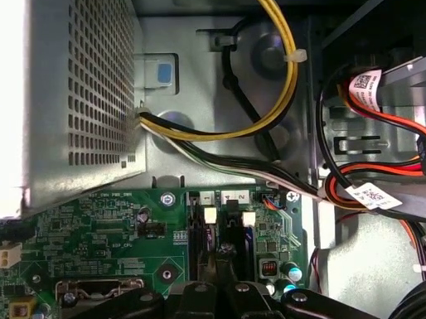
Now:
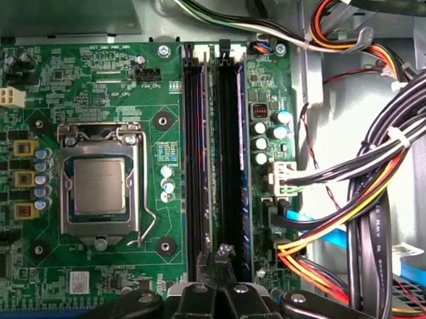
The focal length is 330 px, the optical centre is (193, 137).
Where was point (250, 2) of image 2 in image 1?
[260, 138]
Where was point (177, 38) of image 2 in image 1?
[182, 179]
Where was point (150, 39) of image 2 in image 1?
[153, 181]
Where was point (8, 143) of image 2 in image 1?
[4, 299]
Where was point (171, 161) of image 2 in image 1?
hidden
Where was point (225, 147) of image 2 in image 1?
hidden
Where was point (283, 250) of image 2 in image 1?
out of view
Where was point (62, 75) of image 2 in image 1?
[60, 225]
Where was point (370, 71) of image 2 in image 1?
hidden
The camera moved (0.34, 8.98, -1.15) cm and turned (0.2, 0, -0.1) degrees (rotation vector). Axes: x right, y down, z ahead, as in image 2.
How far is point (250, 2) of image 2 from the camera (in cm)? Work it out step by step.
Same point in image 1: (260, 138)
Lens distortion: small
Without the rotation = (260, 138) rotated by (-0.2, 0, 0.1) degrees = (260, 139)
Shift in y = 139 − 2 = 137 px
Pixels from centre = 139 − 137 = 2 px
Depth = (focal length × move down − pixels from centre × move ahead) / shift = (330 × 8.98 − 2 × (-1.15)) / 137 = (2963.4 − (-2.3)) / 137 = 2965.7 / 137 = 21.6 cm
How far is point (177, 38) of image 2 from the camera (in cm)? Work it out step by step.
Same point in image 1: (182, 179)
Lens distortion: small
Without the rotation = (182, 179) rotated by (-0.2, 0, 0.1) degrees = (182, 180)
Shift in y = 180 − 38 = 142 px
Pixels from centre = 180 − 137 = 43 px
Depth = (focal length × move down − pixels from centre × move ahead) / shift = (330 × 8.98 − 43 × (-1.15)) / 142 = (2963.4 − (-49.45)) / 142 = 3012.85 / 142 = 21.2 cm
